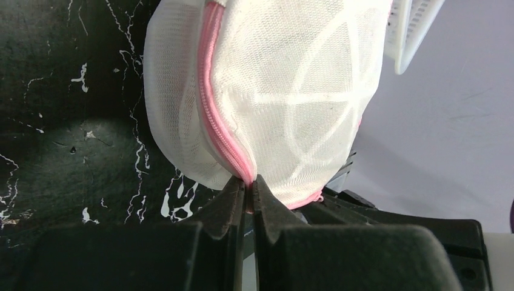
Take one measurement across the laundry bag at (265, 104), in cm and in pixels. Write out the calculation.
Actual span ≈ 13.6 cm
Edges: (146, 104), (367, 104)
Span in the image = 367 − 146 = 221 px
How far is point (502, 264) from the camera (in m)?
0.174
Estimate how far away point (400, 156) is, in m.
0.629
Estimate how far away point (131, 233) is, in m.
0.033
